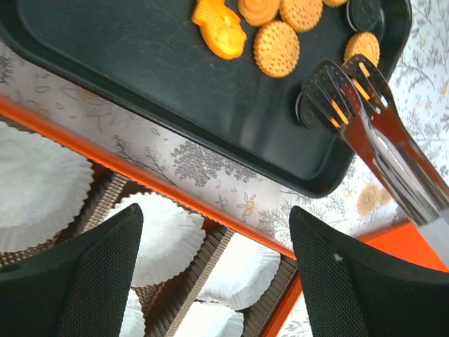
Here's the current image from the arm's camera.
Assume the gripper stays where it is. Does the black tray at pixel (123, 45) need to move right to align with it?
Yes
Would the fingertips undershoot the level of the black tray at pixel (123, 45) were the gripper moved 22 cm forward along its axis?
No
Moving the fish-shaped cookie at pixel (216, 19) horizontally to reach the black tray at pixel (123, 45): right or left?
Left
